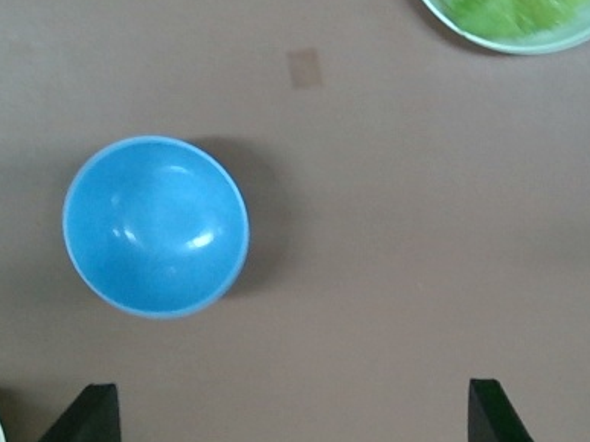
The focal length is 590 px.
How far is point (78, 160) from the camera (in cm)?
47.5
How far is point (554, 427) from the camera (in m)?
0.510
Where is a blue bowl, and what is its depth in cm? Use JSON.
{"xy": [154, 217], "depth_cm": 47.1}
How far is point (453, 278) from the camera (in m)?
0.491
